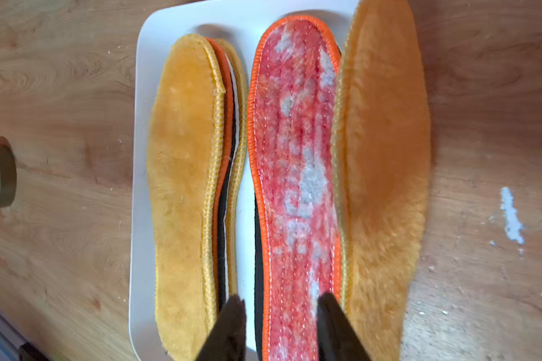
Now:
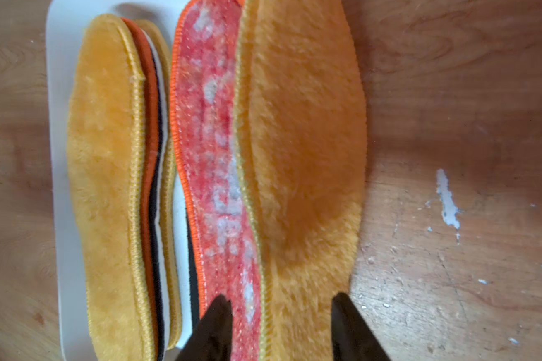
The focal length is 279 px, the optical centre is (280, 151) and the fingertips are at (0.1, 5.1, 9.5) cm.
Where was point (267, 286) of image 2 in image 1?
[348, 283]
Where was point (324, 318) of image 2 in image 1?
[388, 318]
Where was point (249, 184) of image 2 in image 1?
[342, 191]
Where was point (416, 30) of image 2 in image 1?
[484, 58]
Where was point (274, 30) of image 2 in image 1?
[369, 58]
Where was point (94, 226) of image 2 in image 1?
[169, 220]
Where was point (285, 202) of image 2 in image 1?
[369, 208]
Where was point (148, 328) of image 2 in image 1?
[212, 316]
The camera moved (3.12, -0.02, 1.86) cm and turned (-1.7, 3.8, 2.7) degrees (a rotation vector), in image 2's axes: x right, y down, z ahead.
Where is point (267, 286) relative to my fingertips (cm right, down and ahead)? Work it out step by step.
In image 1: (348, 283)
Lens distortion: small
Without the rotation = (348, 283) rotated by (1.7, -3.8, -2.7) degrees = (334, 268)
Parallax in x = 334 − 267 = 67 px
Pixels from centre = 334 − 280 = 54 px
Depth = (focal length × move right − pixels from centre × move ahead) ÷ parallax = (279 × 3.12 − 54 × 1.86) ÷ 67 = (870.48 − 100.44) ÷ 67 = 770.04 ÷ 67 = 11.5 cm
Right of the camera ≈ -0.5 cm
Down from the camera ≈ 5.2 cm
From the fingertips = (right, down, depth) − fingertips = (-0.5, 5.2, 11.5) − (0.1, 5.1, 9.5) = (-0.6, 0.1, 2.0) cm
If I closed now, would that point be between the fingertips? no
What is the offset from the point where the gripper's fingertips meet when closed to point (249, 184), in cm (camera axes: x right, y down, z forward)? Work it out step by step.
In image 1: (342, 191)
Lens distortion: small
Without the rotation = (342, 191) rotated by (1.7, -3.8, -2.7) degrees = (324, 180)
Parallax in x = 324 − 249 = 75 px
Pixels from centre = 324 − 280 = 44 px
Depth = (focal length × move right − pixels from centre × move ahead) ÷ parallax = (279 × 3.12 − 44 × 1.86) ÷ 75 = (870.48 − 81.84) ÷ 75 = 788.64 ÷ 75 = 10.5 cm
Right of the camera = (x − centre x) × depth ÷ focal length = (249 − 280) × 10.5 ÷ 279 = -1.2 cm
Down from the camera = (y − centre y) × depth ÷ focal length = (184 − 151) × 10.5 ÷ 279 = 1.2 cm
From the fingertips = (right, down, depth) − fingertips = (-1.2, 1.2, 10.5) − (0.1, 5.1, 9.5) = (-1.3, -3.9, 1.0) cm
If I closed now, would that point be between the fingertips? no
